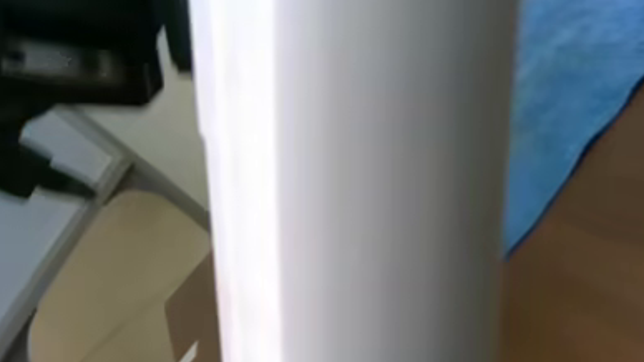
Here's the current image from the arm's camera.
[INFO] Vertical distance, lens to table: 28.5 cm
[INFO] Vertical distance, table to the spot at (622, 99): 0.0 cm
